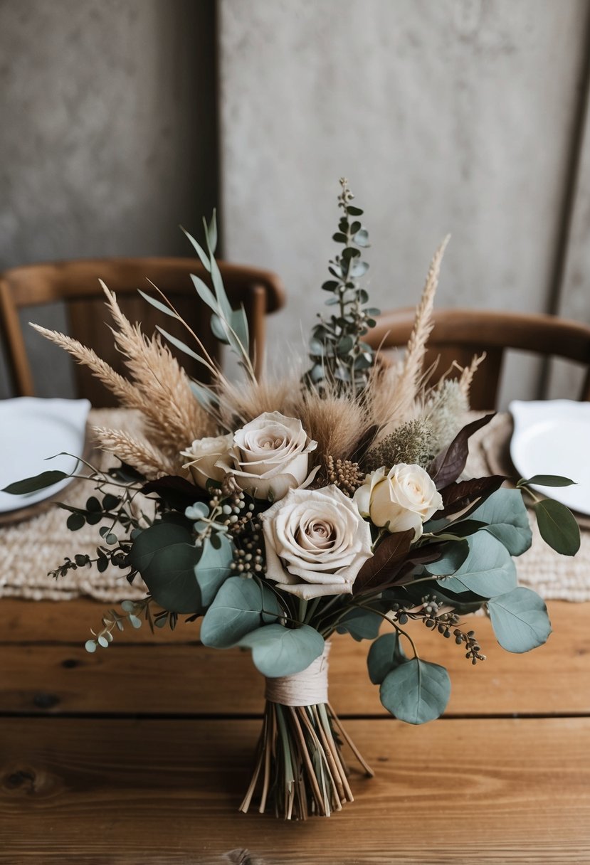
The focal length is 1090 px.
Camera distance of the seeded eucalyptus sprig seen at (x=349, y=314)? about 0.938 m
What's the distance from my viewpoint to the bouquet stem bundle seen at (x=302, y=749)? about 0.890 m
Give an estimate of the distance between the beige dried foliage seen at (x=405, y=372) and the burgundy brown leaf seen at (x=408, y=567). about 0.172 m
From where this photo was taken, how far away is the beige dried foliage seen at (x=405, y=372)? about 0.900 m
Does the camera see the burgundy brown leaf seen at (x=408, y=567) at a greater distance than the spot at (x=62, y=714)? no
The spot at (x=56, y=525) or the cream rose seen at (x=315, y=543): which one is farther away from the camera? the spot at (x=56, y=525)
Distance from camera: which is greater, the spot at (x=161, y=674) or the white twine wrap seen at (x=302, y=684)? the spot at (x=161, y=674)
What's the distance from my viewpoint to the spot at (x=449, y=417)? about 0.891 m
